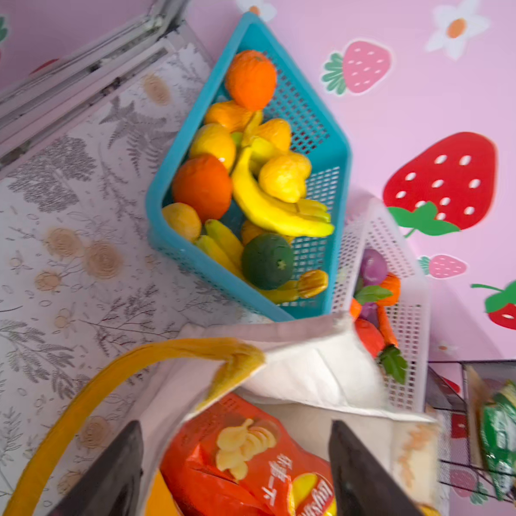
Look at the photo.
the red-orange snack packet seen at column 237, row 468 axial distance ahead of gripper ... 7.5 centimetres
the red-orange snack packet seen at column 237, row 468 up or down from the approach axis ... down
